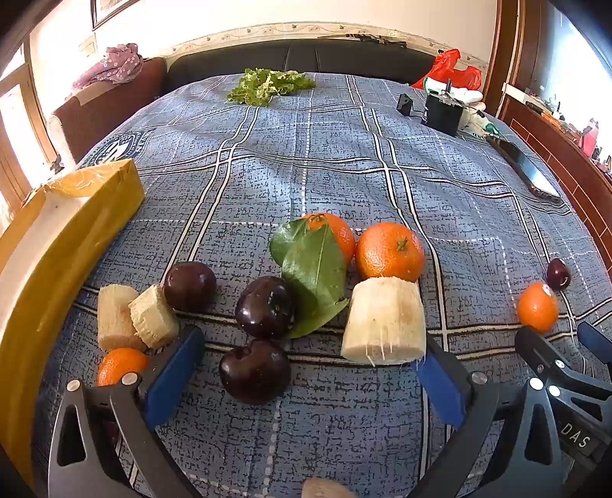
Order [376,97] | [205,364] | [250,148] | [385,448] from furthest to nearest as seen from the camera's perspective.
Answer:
1. [376,97]
2. [250,148]
3. [205,364]
4. [385,448]

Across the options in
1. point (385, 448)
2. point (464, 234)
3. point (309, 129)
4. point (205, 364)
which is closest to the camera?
point (385, 448)

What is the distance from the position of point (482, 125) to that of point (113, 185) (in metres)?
0.533

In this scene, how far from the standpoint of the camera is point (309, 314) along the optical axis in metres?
0.103

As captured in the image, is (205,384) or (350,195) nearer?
(205,384)

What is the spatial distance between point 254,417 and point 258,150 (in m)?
0.211

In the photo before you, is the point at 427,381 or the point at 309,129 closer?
the point at 427,381

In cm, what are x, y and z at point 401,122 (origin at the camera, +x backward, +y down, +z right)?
(-24.4, -15.6, 11.6)

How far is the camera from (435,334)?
108mm

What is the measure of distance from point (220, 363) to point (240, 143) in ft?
0.681

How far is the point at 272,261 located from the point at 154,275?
0.080 meters

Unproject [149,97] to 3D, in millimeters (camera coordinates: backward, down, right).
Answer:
(-1037, -985, -997)

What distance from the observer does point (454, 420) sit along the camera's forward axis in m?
0.051

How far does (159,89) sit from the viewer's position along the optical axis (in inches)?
42.86

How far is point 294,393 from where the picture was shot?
0.301 feet

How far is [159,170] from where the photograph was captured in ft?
0.684

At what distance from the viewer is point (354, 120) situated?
261mm

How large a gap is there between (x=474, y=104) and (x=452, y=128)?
0.256ft

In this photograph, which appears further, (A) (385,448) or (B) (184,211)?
(B) (184,211)

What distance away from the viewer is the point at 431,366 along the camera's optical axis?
0.076 metres

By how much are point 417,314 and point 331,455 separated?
0.072 meters

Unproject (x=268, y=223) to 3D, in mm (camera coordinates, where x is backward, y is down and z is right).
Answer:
(-156, -17, -25)

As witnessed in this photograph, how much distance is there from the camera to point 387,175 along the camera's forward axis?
0.608 feet
